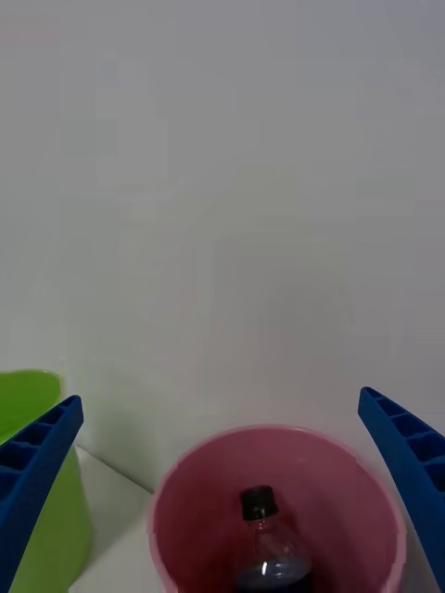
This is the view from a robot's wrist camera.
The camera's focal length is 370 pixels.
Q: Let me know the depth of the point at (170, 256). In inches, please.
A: 14.7 inches.
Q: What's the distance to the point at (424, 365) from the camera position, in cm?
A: 26.0 centimetres.
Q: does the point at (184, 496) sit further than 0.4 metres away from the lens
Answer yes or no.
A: No.
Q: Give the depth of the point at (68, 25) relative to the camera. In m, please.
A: 0.362 metres.
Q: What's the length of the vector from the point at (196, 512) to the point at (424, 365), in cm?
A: 21.9 centimetres.
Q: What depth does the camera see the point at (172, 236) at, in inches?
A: 14.3 inches.
